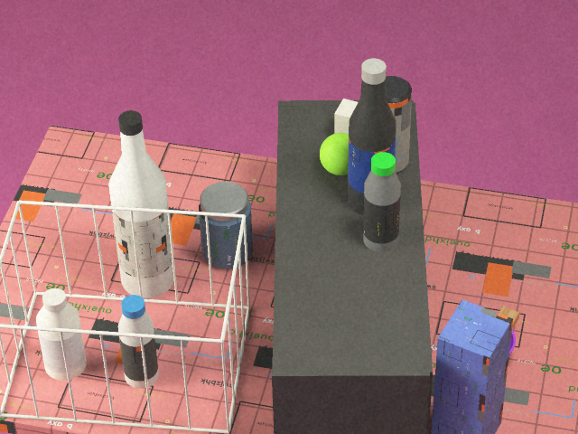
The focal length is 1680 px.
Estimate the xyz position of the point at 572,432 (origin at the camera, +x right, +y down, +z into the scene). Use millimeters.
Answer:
(365, 278, 2170)

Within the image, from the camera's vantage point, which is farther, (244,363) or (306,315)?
(244,363)

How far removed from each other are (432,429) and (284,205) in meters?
0.352

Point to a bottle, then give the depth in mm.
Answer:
(368, 130), 2110 mm

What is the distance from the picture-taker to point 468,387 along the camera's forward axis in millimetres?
2051

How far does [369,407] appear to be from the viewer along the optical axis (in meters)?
2.062

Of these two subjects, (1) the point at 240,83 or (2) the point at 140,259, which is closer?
(2) the point at 140,259

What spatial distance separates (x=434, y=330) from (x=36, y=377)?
0.542 metres

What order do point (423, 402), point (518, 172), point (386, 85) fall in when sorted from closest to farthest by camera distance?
point (423, 402) → point (386, 85) → point (518, 172)

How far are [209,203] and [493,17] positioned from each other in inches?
76.69

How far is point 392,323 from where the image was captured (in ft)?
6.820

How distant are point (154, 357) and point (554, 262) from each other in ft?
1.939

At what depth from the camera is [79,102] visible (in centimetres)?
391.5

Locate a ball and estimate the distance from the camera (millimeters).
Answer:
(335, 154), 2228 millimeters

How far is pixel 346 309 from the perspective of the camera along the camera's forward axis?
2.096 meters

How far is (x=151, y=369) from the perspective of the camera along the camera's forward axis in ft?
7.272

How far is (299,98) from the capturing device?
3.912 metres

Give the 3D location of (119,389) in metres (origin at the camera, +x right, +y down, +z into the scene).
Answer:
(-0.225, 0.228, 2.234)

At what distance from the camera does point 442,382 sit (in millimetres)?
2070
